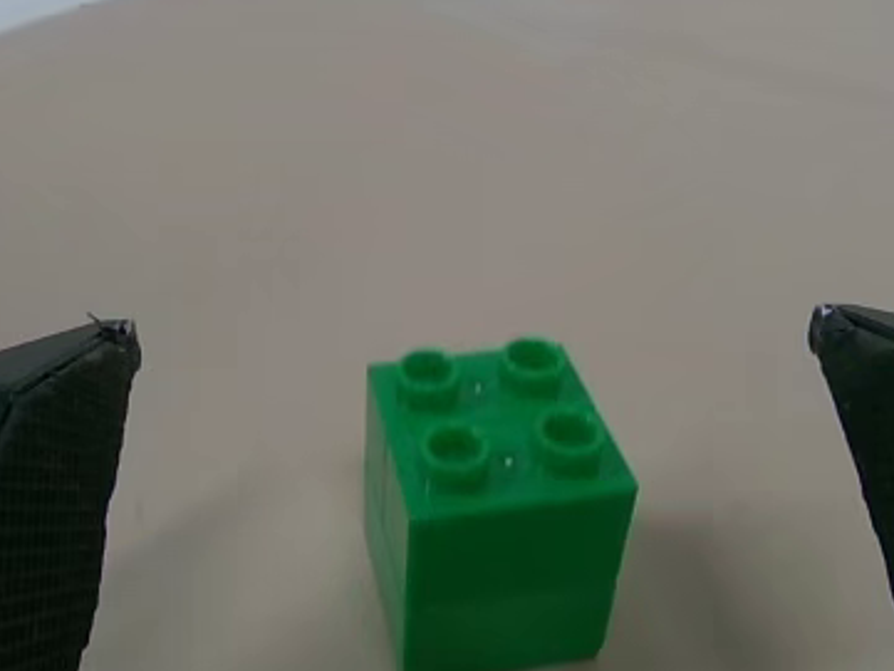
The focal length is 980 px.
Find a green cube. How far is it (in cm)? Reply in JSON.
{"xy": [496, 513], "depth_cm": 12.9}
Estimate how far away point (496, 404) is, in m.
0.146
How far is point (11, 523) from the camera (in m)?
0.070
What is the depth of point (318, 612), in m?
0.161
